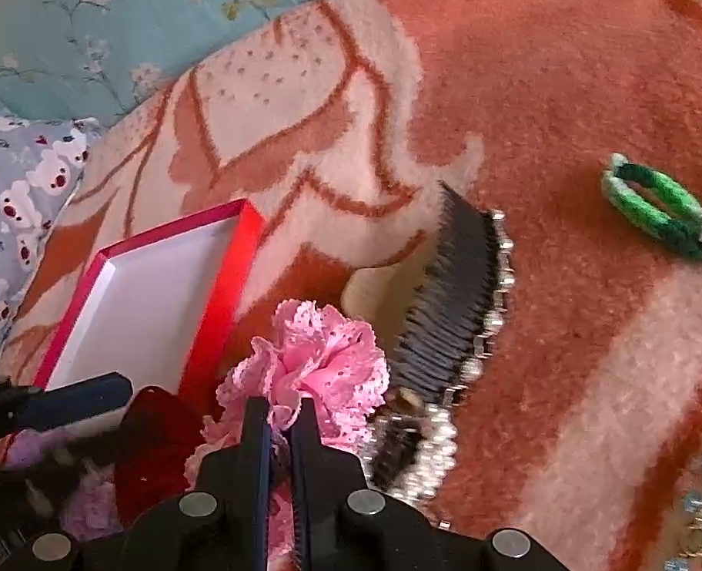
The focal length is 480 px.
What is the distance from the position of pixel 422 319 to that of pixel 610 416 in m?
0.097

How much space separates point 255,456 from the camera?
3.77 inches

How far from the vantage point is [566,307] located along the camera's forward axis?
20.9 cm

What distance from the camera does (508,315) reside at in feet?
0.752

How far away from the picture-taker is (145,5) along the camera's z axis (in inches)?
18.36

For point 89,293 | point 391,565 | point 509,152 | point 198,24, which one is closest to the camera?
point 391,565

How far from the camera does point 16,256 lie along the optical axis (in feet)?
1.745

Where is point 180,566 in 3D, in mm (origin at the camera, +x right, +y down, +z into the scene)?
(-25, 45, 62)

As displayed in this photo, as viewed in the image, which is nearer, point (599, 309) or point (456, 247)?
point (599, 309)

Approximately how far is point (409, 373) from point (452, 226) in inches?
3.29

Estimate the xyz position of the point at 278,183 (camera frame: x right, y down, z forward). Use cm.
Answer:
(-6.2, -8.8, 40.2)

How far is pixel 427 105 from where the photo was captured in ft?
1.199

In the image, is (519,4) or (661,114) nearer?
(661,114)

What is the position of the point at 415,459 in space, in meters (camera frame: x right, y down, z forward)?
(0.030, 0.075, 0.197)

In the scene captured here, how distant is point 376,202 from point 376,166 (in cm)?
3.7

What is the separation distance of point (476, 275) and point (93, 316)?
376mm

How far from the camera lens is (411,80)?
0.387m

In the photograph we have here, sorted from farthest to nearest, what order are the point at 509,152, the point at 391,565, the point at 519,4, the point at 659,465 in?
the point at 519,4
the point at 509,152
the point at 659,465
the point at 391,565

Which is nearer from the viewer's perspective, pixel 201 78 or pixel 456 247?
pixel 456 247

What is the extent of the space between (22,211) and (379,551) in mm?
677

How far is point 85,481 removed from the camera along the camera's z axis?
14.2cm

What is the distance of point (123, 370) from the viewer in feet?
1.161

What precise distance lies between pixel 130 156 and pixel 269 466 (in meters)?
0.578
